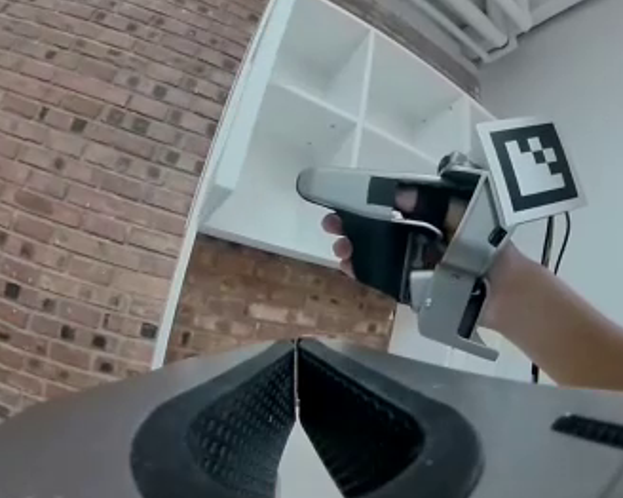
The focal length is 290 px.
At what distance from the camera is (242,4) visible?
2.587 ft

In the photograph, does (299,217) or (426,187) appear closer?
(426,187)

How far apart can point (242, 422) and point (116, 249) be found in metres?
0.752

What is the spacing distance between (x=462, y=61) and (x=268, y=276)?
1.699 m

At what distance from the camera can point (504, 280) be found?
187 millimetres

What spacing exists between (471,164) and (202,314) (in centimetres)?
75.4

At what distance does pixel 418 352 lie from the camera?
0.843 m

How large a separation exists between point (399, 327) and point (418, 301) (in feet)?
2.646

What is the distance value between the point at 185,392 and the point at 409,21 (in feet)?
5.814

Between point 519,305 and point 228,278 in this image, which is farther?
point 228,278

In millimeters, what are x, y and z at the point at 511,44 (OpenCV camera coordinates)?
(1079, -1021, 1105)

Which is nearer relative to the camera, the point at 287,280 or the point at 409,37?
the point at 287,280

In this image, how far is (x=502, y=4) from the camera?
2.890 feet

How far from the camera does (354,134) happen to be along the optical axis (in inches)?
24.28

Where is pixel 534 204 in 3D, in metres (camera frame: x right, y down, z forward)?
(0.135, -0.023, 0.149)

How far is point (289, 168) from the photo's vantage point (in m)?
0.772

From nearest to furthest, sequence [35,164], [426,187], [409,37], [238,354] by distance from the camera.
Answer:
[238,354], [426,187], [35,164], [409,37]

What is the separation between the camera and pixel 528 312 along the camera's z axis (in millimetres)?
188

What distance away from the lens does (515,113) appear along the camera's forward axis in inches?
48.71

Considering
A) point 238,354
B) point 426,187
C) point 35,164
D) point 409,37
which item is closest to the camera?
point 238,354

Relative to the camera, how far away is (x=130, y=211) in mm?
669

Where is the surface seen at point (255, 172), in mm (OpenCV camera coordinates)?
(-148, -202, 726)

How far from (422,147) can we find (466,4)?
2.602ft
